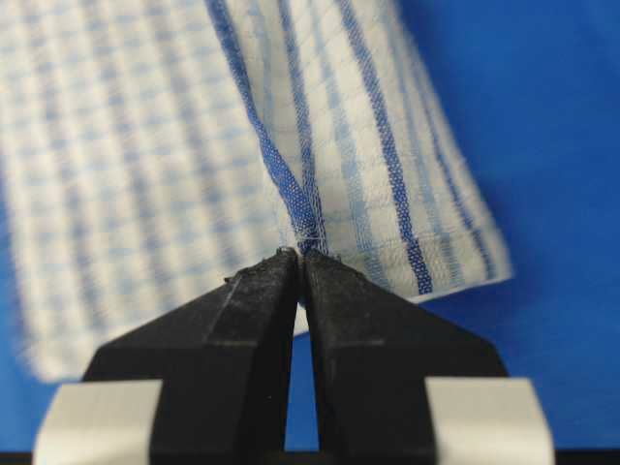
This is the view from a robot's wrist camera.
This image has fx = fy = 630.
Query: depth check: the point at column 284, row 329 vs the point at column 139, row 409, which is farther
Result: point at column 284, row 329
Query: Tell me the distance between the camera and the point at column 420, row 96. I need it in centimeters.
Result: 23.9
Query: Which object, the point at column 243, row 252 or the point at column 487, row 421, has more distance to the camera?
Result: point at column 243, row 252
